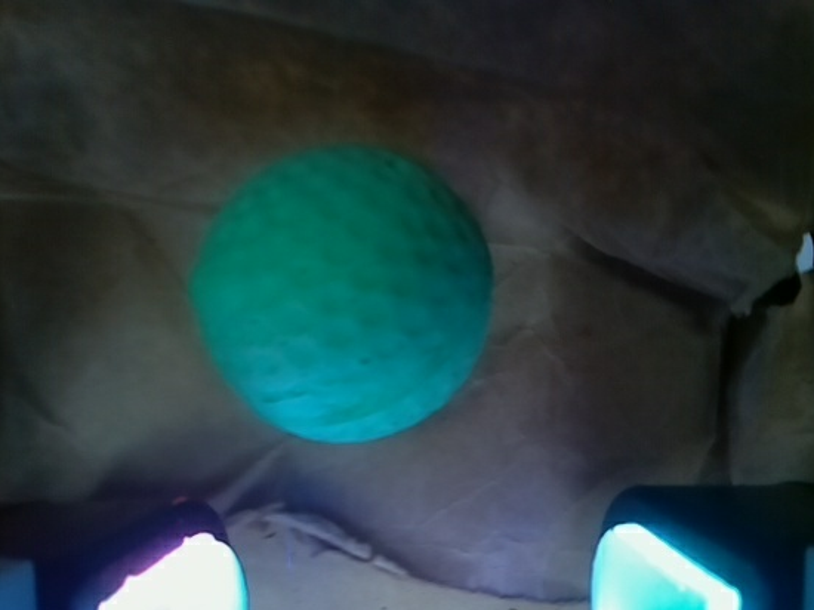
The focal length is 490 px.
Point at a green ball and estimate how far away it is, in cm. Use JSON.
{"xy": [344, 274], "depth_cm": 5.4}
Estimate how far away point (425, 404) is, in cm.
6.3
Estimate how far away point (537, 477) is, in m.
0.083
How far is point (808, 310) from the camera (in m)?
0.068
